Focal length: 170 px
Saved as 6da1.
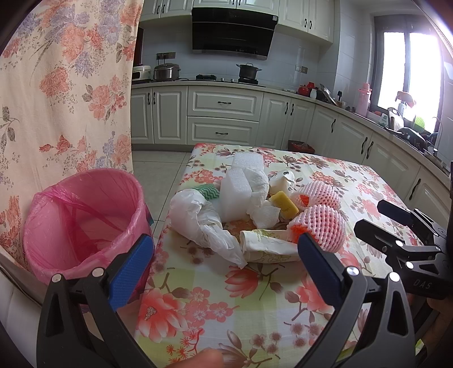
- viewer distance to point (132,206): 30.8 cm.
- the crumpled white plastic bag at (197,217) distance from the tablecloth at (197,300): 11.7 cm.
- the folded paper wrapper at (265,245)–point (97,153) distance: 52.0 cm.
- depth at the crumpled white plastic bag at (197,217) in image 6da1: 24.6 cm.
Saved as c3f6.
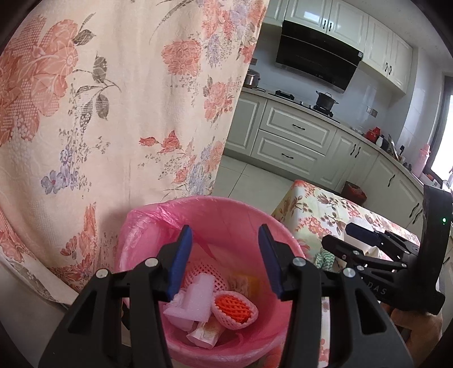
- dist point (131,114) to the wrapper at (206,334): 34.9 cm.
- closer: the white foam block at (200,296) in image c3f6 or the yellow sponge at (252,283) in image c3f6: The white foam block.
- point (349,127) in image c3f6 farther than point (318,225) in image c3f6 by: 124.2 cm.
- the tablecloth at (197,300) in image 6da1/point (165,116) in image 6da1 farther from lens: Point (165,116) in image 6da1.
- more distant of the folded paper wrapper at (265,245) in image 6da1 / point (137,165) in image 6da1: Point (137,165) in image 6da1.
